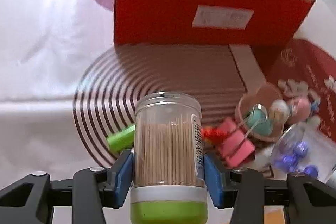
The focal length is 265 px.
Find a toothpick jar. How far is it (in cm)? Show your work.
Pixel: (168, 151)
Opposite edges: (134, 161), (202, 161)
Apparent size = 202 - 134 = 68 px
Actual size ≈ 3.7 cm
Distance = focal length * actual size / apparent size = 265 * 3.7 / 68 = 14.4 cm
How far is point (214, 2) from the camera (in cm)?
31.3
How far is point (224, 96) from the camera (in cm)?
33.7
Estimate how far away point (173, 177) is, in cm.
12.8
